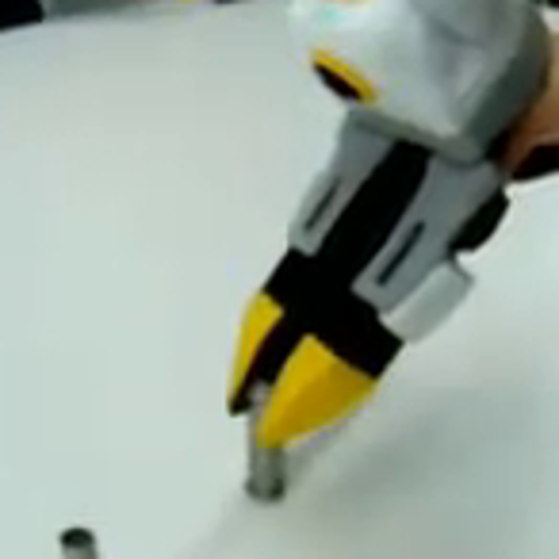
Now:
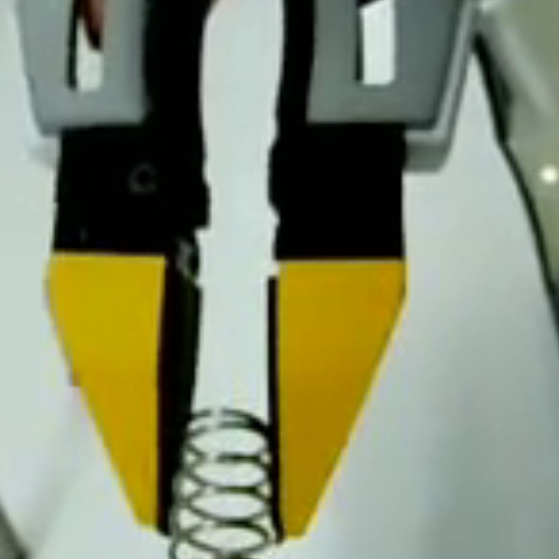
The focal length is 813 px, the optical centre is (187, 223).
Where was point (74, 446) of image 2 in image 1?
hidden
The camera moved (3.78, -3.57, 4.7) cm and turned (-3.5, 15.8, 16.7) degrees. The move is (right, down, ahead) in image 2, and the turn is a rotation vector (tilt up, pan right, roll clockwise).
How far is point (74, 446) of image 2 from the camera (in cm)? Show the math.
In image 1: hidden, so can't triangulate
Depth by eye ≈ 34.1 cm
